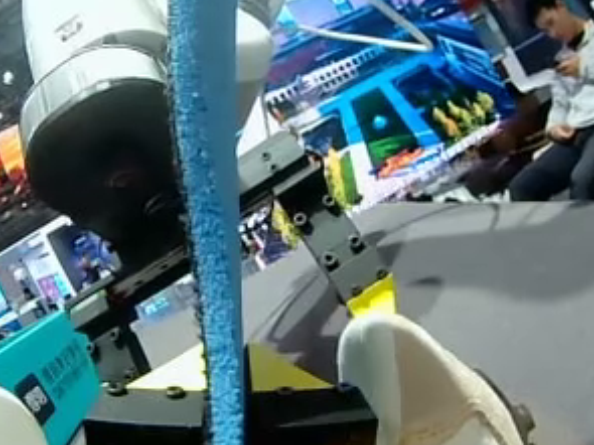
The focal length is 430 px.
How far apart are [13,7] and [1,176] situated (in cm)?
273.3

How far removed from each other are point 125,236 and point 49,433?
36.9 centimetres

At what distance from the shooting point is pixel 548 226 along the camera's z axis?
35.7 cm

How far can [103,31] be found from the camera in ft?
0.635

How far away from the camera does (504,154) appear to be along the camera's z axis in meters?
3.520

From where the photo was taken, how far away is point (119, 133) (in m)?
0.138

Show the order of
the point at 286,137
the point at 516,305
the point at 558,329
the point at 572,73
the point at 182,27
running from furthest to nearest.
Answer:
the point at 572,73
the point at 516,305
the point at 558,329
the point at 286,137
the point at 182,27

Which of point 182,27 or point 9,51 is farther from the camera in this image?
point 9,51

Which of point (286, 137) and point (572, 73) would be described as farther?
point (572, 73)

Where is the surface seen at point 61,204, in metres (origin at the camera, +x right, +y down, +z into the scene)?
(-0.092, -0.006, 0.149)

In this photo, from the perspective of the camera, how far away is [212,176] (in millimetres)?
66

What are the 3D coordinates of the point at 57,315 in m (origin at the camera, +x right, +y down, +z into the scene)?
(-0.349, 0.144, 0.550)

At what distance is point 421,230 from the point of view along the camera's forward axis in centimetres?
58.3

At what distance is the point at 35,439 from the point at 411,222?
612mm

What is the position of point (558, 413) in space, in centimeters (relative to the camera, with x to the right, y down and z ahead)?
(13.1, 9.5, 16.5)

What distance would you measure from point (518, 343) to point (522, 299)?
0.177 feet

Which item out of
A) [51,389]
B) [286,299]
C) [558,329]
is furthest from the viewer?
[286,299]

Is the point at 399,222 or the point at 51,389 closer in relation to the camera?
the point at 51,389

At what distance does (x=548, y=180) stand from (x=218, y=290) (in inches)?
69.15

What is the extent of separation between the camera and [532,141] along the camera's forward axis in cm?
336.4

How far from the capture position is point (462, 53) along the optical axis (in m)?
2.719

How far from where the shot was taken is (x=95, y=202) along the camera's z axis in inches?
6.13

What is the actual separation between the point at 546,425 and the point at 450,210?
0.457 meters
